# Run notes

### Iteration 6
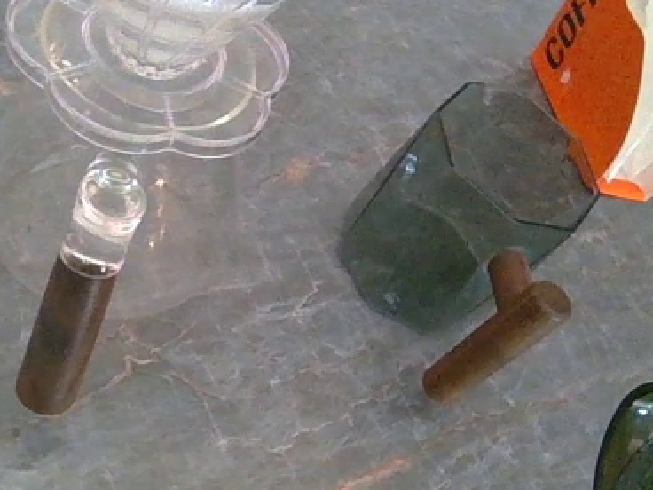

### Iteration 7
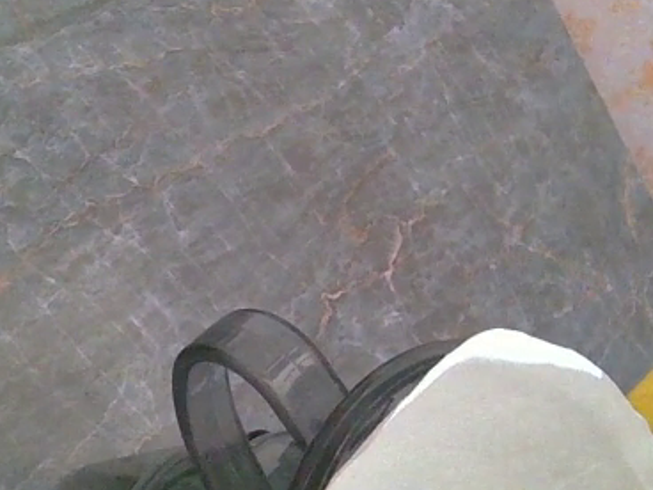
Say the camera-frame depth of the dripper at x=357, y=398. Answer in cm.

11.0 cm.

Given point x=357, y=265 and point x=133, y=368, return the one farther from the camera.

Point x=357, y=265.

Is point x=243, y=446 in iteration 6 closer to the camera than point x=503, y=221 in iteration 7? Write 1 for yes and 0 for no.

1

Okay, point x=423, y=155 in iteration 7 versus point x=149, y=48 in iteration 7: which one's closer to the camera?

Point x=149, y=48 in iteration 7.

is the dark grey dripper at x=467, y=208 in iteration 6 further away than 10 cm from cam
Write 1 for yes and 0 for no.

1

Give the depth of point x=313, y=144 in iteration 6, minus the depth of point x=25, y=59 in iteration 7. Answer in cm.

12.4 cm.

